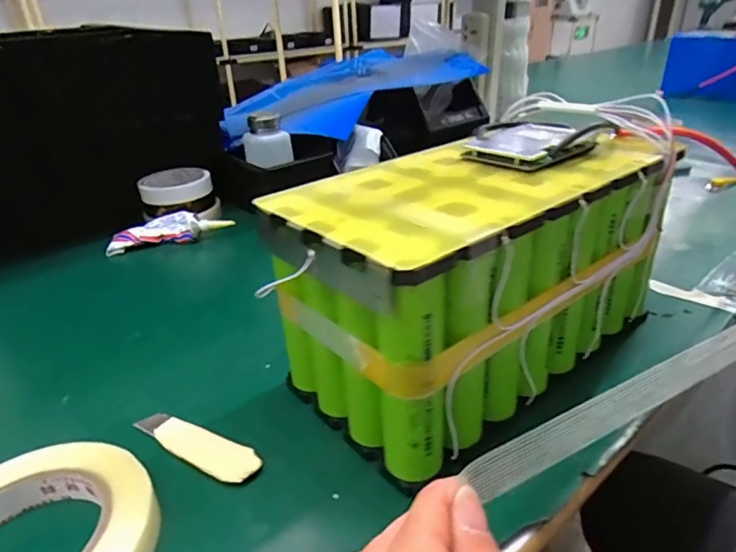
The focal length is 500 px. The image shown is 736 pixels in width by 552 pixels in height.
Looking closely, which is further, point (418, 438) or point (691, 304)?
point (691, 304)

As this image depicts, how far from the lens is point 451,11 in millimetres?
2561

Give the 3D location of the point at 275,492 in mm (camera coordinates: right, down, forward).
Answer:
(-53, 124, 287)

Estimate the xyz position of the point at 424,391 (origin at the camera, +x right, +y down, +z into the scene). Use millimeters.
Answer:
(28, 57, 249)

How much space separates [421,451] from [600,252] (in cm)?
18.0

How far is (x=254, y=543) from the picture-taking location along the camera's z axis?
25.9cm

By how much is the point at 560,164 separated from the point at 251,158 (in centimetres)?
42.6

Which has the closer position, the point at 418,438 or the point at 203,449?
the point at 418,438

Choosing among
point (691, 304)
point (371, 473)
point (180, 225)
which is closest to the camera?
point (371, 473)

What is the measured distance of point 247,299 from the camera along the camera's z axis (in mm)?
487

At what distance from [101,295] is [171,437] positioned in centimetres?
31.5

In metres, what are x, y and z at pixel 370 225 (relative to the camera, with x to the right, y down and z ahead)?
(0.001, -0.026, 0.260)

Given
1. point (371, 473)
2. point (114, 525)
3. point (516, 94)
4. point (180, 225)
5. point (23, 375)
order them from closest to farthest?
point (114, 525)
point (371, 473)
point (23, 375)
point (180, 225)
point (516, 94)

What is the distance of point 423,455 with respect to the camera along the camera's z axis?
269 mm

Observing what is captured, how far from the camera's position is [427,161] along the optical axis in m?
0.357

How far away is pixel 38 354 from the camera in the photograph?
0.526 meters

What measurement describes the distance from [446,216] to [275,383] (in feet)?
0.630

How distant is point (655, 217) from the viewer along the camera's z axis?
0.366 metres

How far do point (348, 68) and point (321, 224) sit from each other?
2.327ft

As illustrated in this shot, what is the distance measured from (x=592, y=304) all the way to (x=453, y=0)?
2.522 metres

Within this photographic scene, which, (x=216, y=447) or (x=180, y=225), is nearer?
(x=216, y=447)

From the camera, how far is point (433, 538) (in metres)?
0.166

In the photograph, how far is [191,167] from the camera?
67.7 cm
